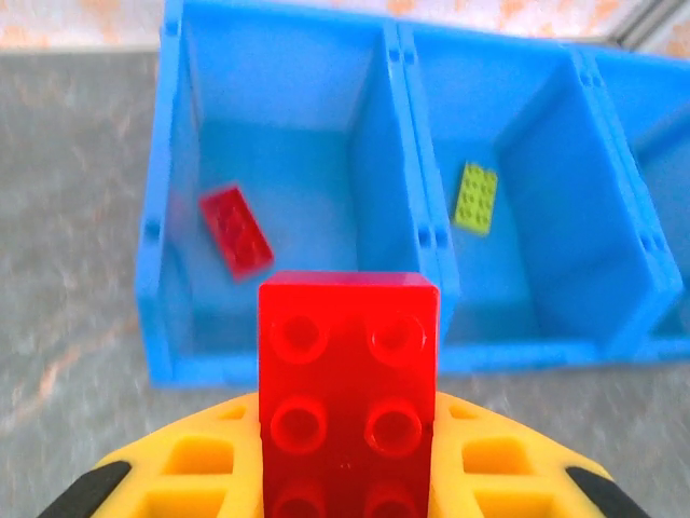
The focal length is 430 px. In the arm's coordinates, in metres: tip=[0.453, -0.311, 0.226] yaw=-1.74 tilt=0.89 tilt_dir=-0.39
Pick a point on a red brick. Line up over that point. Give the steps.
Red brick: at (347, 399)
Going straight down, the gripper lands at: (345, 417)
Error right in the image ≈ -0.006 m
Error up in the image ≈ 0.001 m
Image right, in the arm's axes = (cos(yaw), sin(yaw)) = (cos(-1.74), sin(-1.74)) = (-0.168, -0.986)
Image up, in the arm's axes = (-sin(yaw), cos(yaw)) = (0.986, -0.168)
Move = error right × image right + error up × image up = -0.006 × (-0.168, -0.986) + 0.001 × (0.986, -0.168) = (0.002, 0.006) m
Target = tip + move = (0.453, -0.311) + (0.002, 0.006) = (0.455, -0.305) m
Distance to move = √(0.002² + 0.006²) = 0.006 m
Lined up before the move (within 0.02 m)? 0.006 < 0.02, so yes
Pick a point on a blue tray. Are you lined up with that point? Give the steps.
Blue tray: at (160, 248)
Going straight down, the gripper lands at: (345, 417)
Error right in the image ≈ -0.064 m
Error up in the image ≈ 0.080 m
Image right, in the arm's axes = (cos(yaw), sin(yaw)) = (cos(-1.74), sin(-1.74)) = (-0.168, -0.986)
Image up, in the arm's axes = (-sin(yaw), cos(yaw)) = (0.986, -0.168)
Move = error right × image right + error up × image up = -0.064 × (-0.168, -0.986) + 0.080 × (0.986, -0.168) = (0.090, 0.050) m
Target = tip + move = (0.453, -0.311) + (0.090, 0.050) = (0.543, -0.261) m
Distance to move = √(0.090² + 0.050²) = 0.103 m
Lined up (within 0.02 m)? 0.103 ≥ 0.02, so no
